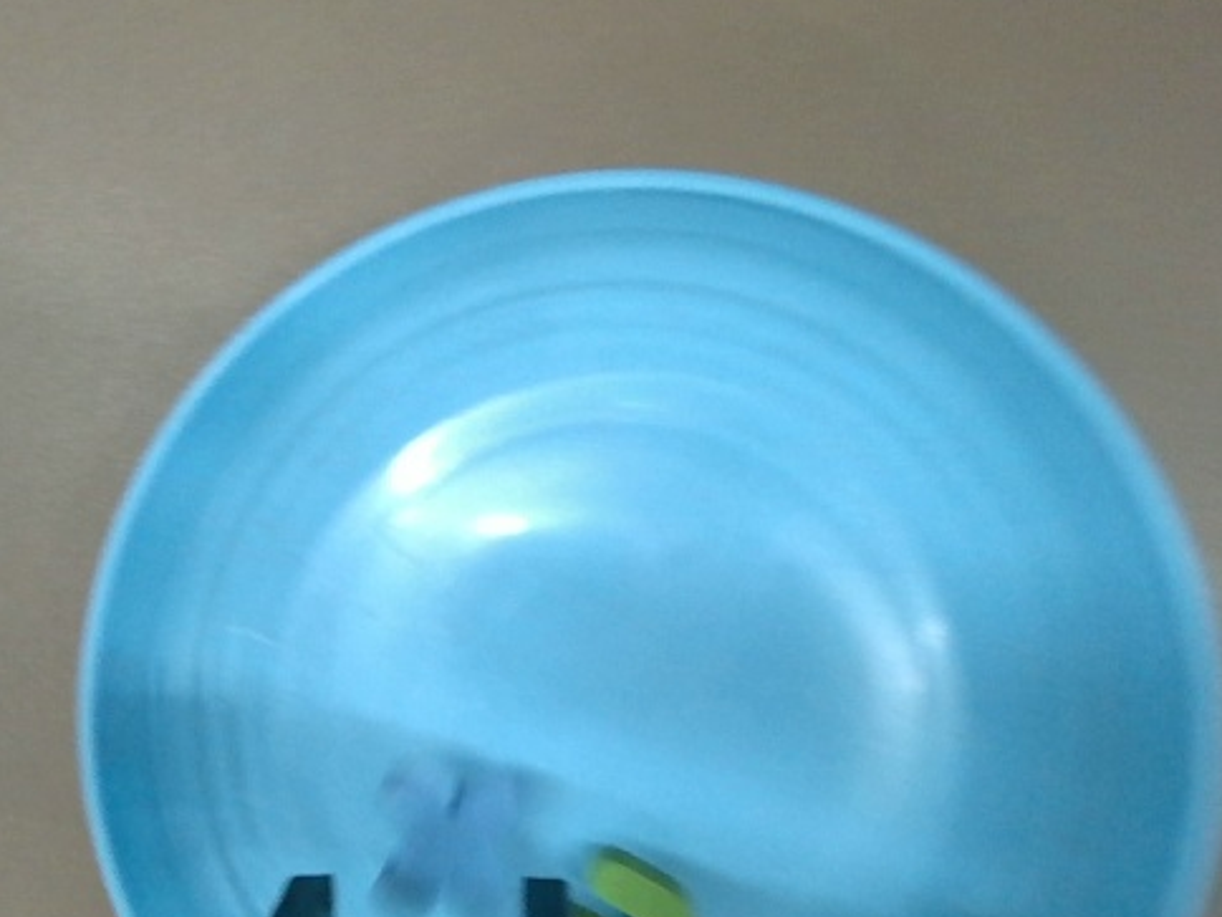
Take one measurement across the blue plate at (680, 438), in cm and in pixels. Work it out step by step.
True size ≈ 19.9 cm
Edges: (82, 707), (1221, 648)
Apparent size = √((1221 − 82)² + (707 − 648)²) = 1141 px
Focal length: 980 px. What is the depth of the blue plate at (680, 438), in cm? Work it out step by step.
Distance from the camera = focal length × true size ÷ apparent size = 980 × 19.9 ÷ 1141 = 17.1 cm
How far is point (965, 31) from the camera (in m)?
0.180
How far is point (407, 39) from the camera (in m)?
0.193
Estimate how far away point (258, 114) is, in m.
0.198
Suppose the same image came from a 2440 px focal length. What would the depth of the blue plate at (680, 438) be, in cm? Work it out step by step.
Distance from the camera = focal length × true size ÷ apparent size = 2440 × 19.9 ÷ 1141 = 42.6 cm
